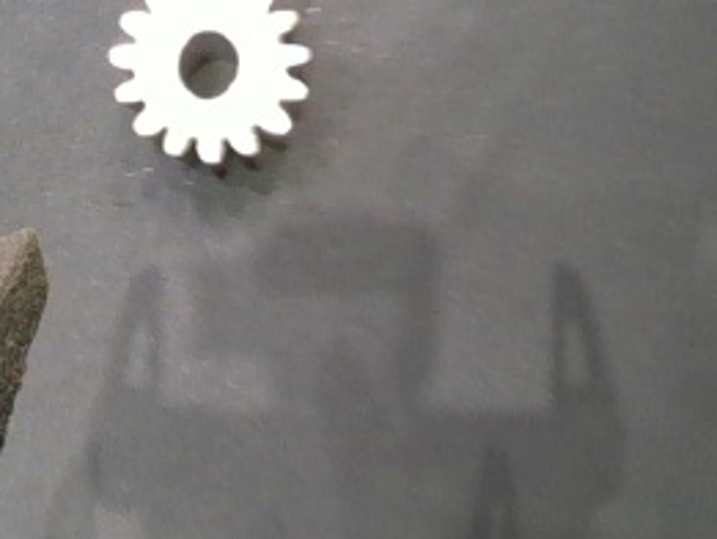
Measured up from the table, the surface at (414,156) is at 0 centimetres.
